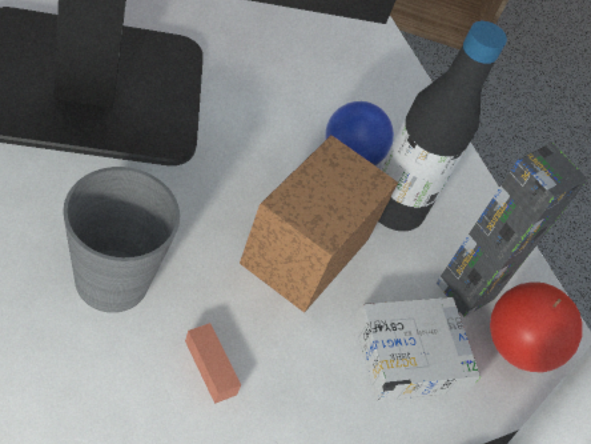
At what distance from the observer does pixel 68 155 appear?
0.858 metres

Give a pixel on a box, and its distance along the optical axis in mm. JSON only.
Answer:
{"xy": [316, 222], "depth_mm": 763}

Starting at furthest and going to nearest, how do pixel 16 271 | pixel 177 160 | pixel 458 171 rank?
pixel 458 171
pixel 177 160
pixel 16 271

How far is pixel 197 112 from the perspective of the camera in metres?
0.911

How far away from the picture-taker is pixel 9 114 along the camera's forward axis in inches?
33.72

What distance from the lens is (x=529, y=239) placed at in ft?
2.517

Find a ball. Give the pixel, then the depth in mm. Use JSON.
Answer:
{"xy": [362, 130], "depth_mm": 877}

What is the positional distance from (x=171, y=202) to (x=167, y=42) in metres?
0.280

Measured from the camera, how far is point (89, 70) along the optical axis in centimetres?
84.8

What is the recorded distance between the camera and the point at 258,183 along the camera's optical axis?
891 millimetres

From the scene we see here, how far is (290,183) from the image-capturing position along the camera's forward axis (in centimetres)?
78.0

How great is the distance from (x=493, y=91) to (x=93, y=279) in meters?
1.655

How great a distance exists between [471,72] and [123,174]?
0.289 meters

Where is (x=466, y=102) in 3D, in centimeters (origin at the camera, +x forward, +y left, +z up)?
(76.9, -14.1, 9.9)

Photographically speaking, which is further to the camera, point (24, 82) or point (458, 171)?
point (458, 171)

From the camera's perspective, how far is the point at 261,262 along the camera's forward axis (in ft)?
2.658

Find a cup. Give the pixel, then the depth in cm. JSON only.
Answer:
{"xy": [119, 230], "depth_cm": 78.8}

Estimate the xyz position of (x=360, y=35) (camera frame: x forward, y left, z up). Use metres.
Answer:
(1.046, -0.072, 0.209)

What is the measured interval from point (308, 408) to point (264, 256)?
0.434 ft
